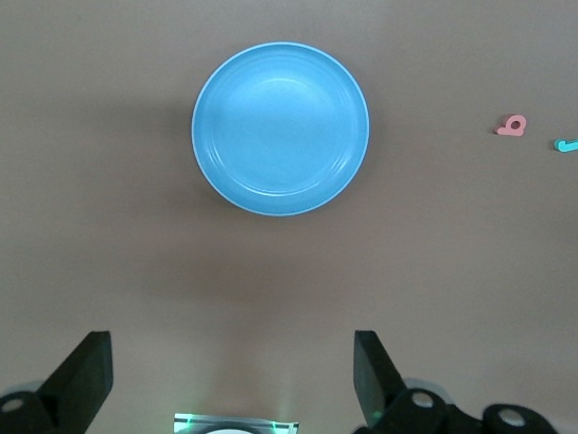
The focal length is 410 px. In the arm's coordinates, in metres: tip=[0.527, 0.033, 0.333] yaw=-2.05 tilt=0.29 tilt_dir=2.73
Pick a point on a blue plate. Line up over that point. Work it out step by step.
Blue plate: pixel (281, 128)
Going straight down, the gripper lands at: (244, 130)
Gap right in the image ≈ 0.043 m
Gap up in the image ≈ 0.000 m
Image right, in the arm's axes = (cos(yaw), sin(yaw)) = (cos(-2.05), sin(-2.05)) = (-0.461, -0.887)
Image up, in the arm's axes = (-sin(yaw), cos(yaw)) = (0.887, -0.461)
Move = gap right · image right + gap up · image up = 0.043 · (-0.461, -0.887) + 0.000 · (0.887, -0.461) = (-0.020, -0.038) m
Goal = tip + move = (0.527, 0.033) + (-0.020, -0.038) = (0.507, -0.005) m
Distance to move = √((-0.020)² + (-0.038)²) = 0.043 m
Lined up already (within 0.02 m)? 0.043 ≥ 0.02, so no
